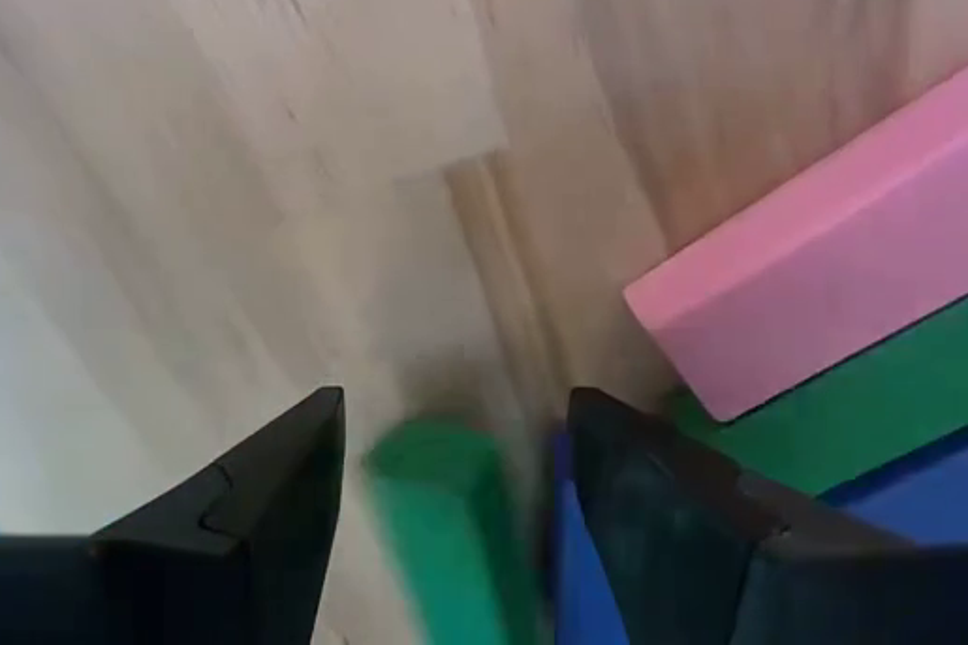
With the origin at the green block seen at column 438, row 491 and x increasing to the left in the image, is the pink block seen at column 869, row 241's x coordinate negative or positive? Format: JSON
Answer:
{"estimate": "negative"}
Should a gripper that must stay clear of the green block seen at column 438, row 491 avoid moving right from the pink block seen at column 869, row 241, as seen by the camera? Format: JSON
Answer:
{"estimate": "no"}
